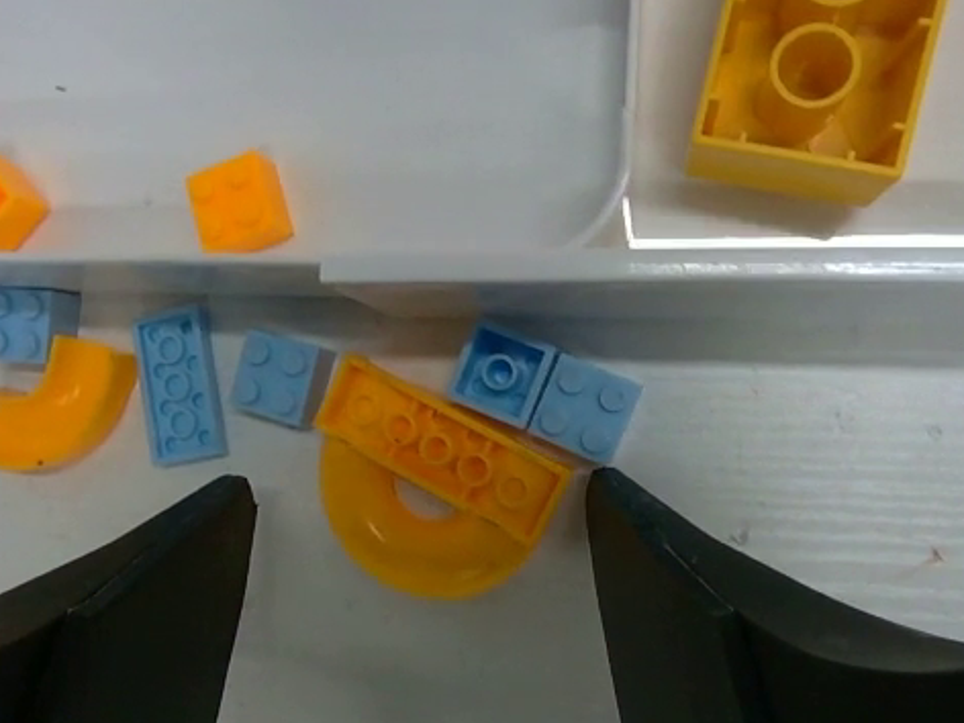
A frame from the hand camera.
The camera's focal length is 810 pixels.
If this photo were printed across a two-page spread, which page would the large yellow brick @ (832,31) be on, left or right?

right

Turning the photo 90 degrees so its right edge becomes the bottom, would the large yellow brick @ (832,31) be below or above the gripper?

below

